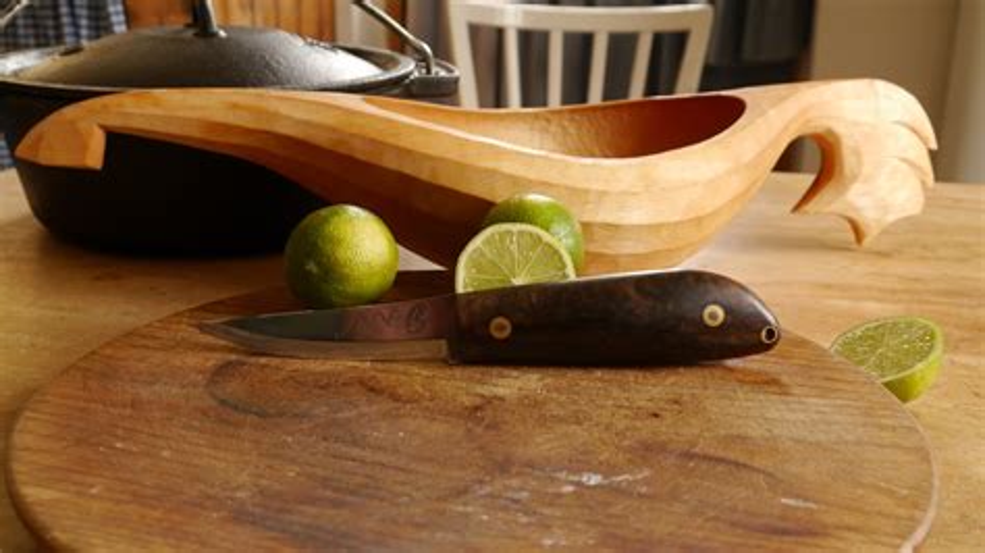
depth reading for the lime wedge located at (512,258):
77.1cm
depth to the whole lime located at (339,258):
77.0cm
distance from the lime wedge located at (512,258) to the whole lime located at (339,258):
7.6cm
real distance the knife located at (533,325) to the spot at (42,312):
25.0cm
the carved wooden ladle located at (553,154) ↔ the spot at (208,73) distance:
18.4cm
